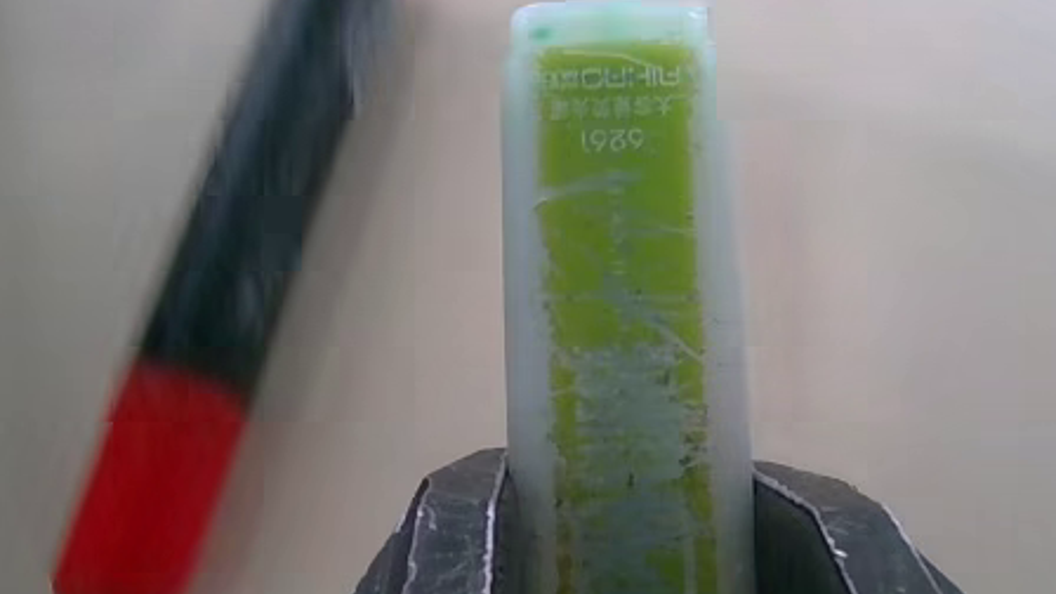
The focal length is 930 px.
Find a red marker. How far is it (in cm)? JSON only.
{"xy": [149, 500], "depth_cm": 12.4}
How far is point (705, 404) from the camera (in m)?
0.086
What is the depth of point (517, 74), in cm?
9.6
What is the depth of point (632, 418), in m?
0.085
